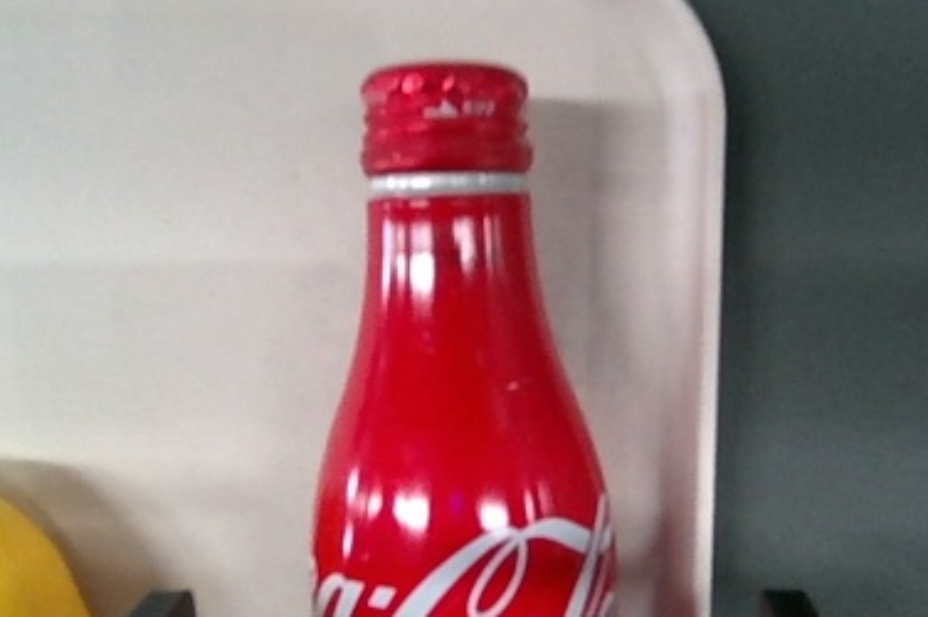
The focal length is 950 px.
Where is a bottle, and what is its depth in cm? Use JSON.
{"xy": [462, 534], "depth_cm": 14.3}
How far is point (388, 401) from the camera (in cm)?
15.0
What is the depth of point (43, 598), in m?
0.173
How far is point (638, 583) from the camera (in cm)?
19.4
